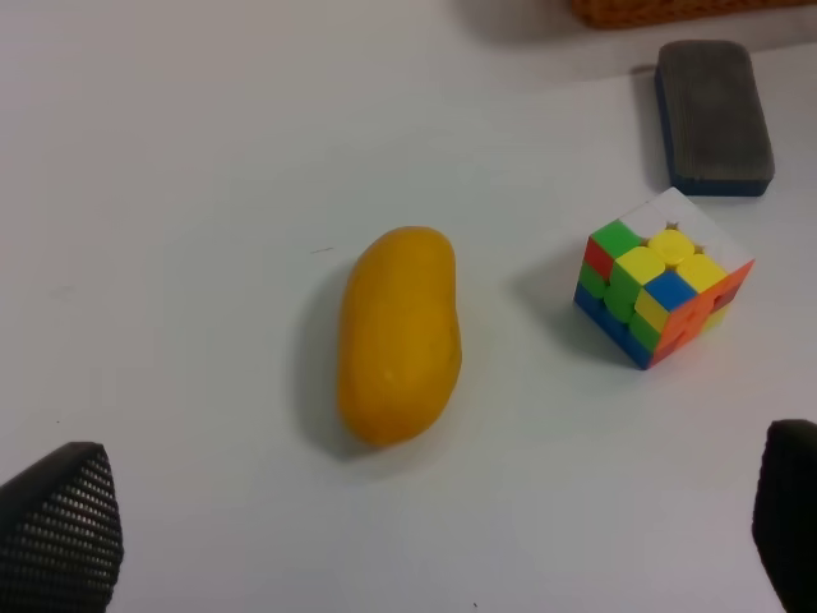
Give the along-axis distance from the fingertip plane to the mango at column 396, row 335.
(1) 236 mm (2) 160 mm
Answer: (2) 160 mm
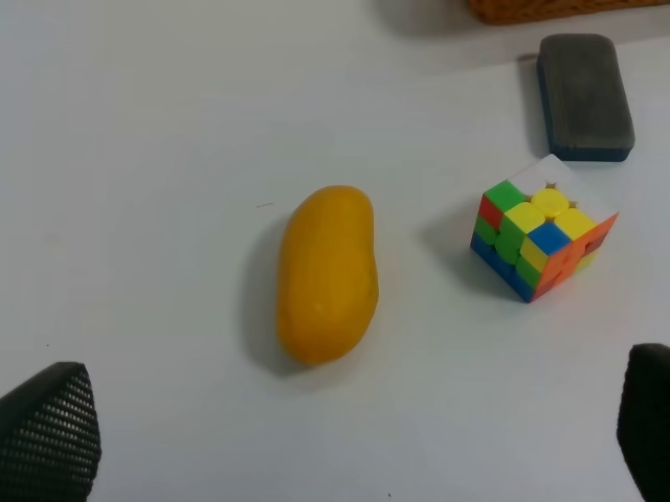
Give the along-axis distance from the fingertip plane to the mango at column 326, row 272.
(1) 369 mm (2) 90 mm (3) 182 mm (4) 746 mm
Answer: (3) 182 mm
